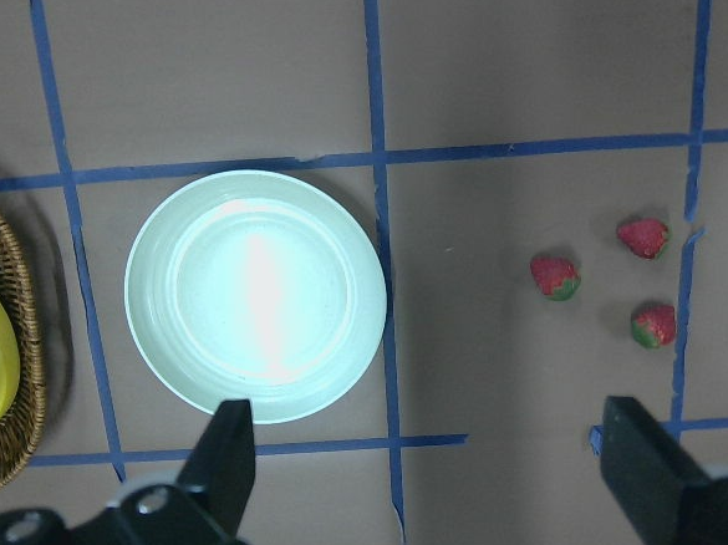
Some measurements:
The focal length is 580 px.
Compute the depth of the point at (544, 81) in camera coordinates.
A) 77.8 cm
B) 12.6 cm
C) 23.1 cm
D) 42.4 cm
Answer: D
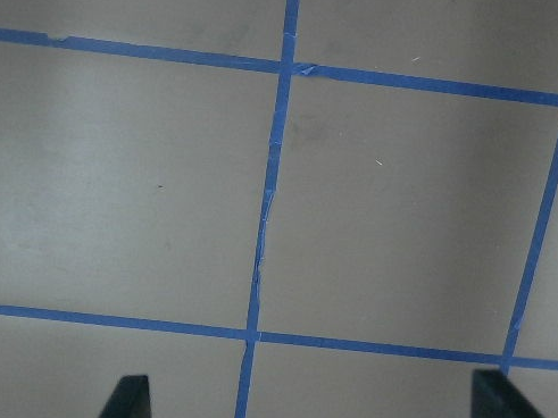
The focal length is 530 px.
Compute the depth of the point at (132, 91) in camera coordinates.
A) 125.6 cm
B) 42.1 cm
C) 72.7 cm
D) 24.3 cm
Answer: B
